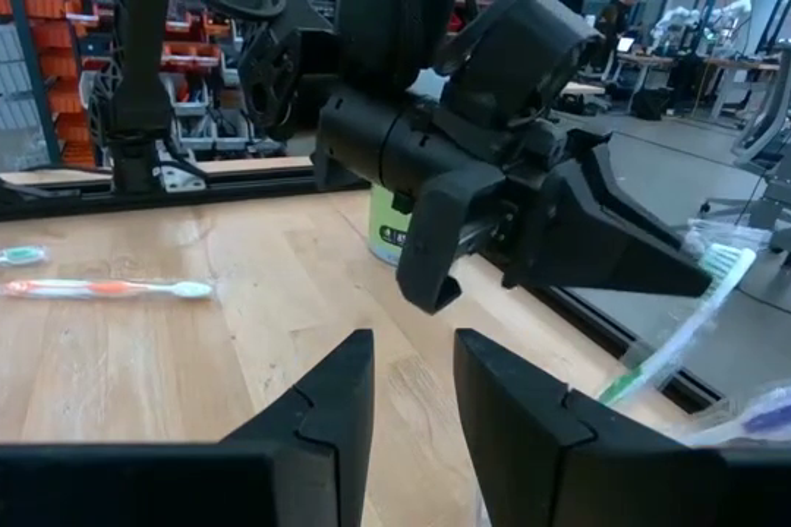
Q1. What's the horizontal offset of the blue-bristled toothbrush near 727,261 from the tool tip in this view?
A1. Right 13.8 centimetres

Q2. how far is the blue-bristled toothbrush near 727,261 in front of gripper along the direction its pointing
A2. Approximately 8.8 centimetres

